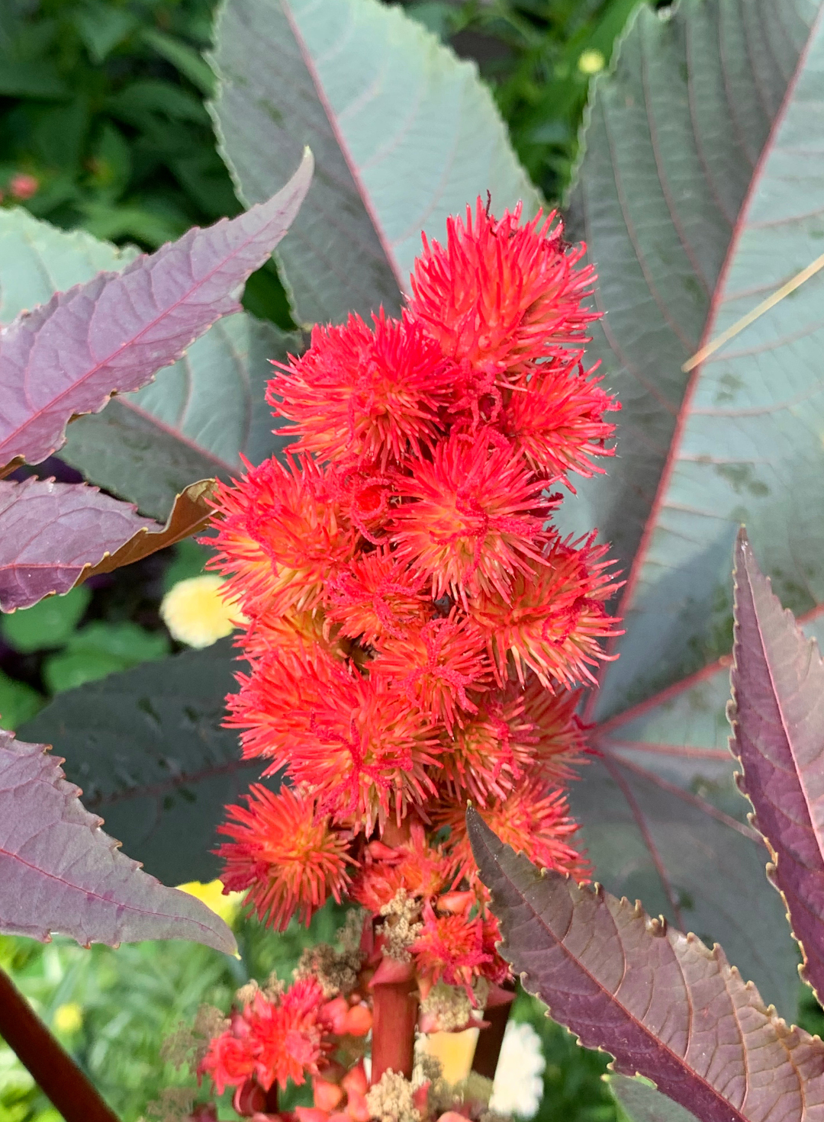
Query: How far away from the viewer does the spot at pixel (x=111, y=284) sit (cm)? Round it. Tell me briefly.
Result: Looks like 22 centimetres.
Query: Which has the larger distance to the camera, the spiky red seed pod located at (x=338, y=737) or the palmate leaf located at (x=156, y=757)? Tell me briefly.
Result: It's the palmate leaf.
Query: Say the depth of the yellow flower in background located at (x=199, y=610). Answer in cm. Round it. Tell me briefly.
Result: Somewhere near 40 centimetres.
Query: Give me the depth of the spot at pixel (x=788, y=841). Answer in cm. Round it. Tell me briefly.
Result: Approximately 21 centimetres.
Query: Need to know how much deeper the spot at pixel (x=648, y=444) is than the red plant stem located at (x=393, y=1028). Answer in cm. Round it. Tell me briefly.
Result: That's about 8 centimetres.
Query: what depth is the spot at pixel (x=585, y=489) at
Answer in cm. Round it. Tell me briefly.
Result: It's 30 centimetres away.
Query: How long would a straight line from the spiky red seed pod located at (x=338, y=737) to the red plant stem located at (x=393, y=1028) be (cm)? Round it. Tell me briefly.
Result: Estimated: 5 centimetres.
